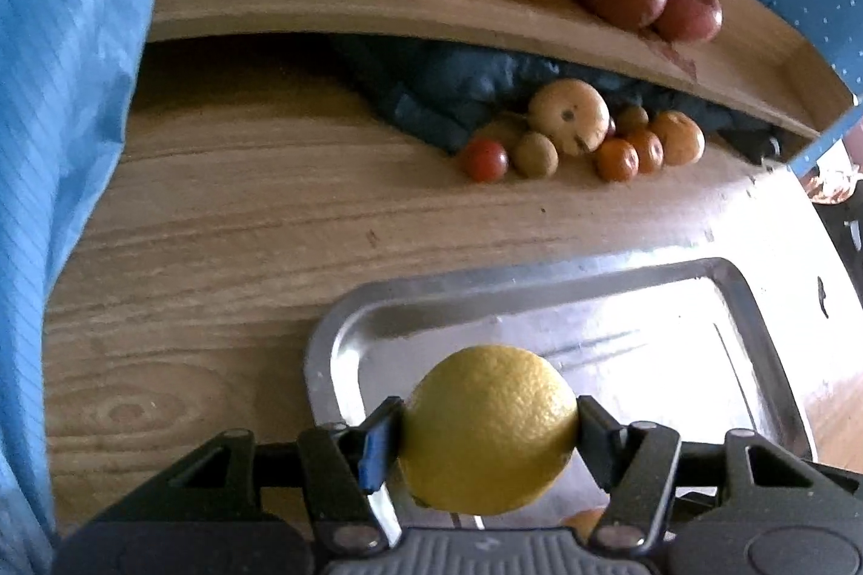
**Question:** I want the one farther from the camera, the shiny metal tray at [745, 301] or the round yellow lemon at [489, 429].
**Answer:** the shiny metal tray

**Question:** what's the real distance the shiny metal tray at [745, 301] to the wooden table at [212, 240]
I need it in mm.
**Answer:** ~335 mm

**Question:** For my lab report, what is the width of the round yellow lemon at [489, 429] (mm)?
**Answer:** ~49 mm

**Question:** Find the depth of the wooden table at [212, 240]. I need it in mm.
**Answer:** ~176 mm

